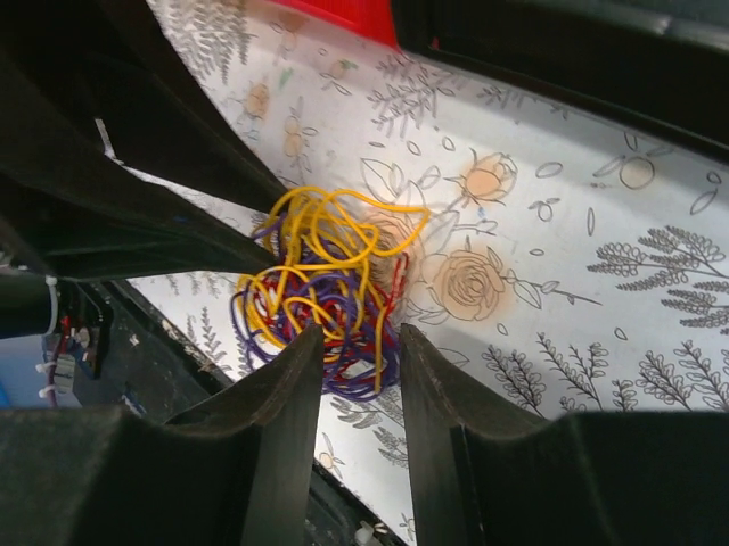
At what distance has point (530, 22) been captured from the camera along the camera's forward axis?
10.8cm

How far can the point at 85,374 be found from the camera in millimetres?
400

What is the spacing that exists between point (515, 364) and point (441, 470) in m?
0.096

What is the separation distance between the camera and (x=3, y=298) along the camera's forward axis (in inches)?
14.74

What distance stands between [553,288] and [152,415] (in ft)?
1.003

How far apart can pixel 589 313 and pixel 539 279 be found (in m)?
0.019

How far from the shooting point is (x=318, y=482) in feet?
0.754

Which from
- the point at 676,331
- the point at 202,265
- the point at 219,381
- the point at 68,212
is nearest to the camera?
the point at 676,331

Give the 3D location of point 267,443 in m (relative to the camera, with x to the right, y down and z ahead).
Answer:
(-0.015, 0.025, 0.066)

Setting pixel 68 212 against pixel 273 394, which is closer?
pixel 273 394

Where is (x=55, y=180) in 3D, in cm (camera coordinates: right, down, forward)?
(-7.7, -2.4, 11.0)

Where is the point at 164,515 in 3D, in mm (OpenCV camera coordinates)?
(-19, 22, 42)

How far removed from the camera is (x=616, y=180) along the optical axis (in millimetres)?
135

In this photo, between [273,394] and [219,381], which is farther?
[219,381]

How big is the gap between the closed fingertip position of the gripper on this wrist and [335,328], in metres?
0.024

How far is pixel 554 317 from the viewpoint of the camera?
148mm

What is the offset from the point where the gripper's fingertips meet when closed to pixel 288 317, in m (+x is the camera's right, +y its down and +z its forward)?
(-0.029, -0.003, 0.031)

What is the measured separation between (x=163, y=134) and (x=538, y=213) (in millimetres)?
134

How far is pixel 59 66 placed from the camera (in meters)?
0.136

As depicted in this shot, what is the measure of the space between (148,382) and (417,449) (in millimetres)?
297

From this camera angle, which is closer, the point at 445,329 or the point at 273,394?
the point at 273,394

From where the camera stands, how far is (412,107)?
178 millimetres

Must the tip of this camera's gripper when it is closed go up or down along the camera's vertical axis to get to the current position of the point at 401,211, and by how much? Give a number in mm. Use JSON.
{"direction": "up", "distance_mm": 46}

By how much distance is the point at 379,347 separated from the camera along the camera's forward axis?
17.6 centimetres

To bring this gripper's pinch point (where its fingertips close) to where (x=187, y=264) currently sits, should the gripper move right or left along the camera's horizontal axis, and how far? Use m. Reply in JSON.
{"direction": "left", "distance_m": 0.069}

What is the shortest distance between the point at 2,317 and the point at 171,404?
0.618ft

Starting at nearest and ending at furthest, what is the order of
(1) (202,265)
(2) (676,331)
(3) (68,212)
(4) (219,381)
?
(2) (676,331)
(3) (68,212)
(1) (202,265)
(4) (219,381)
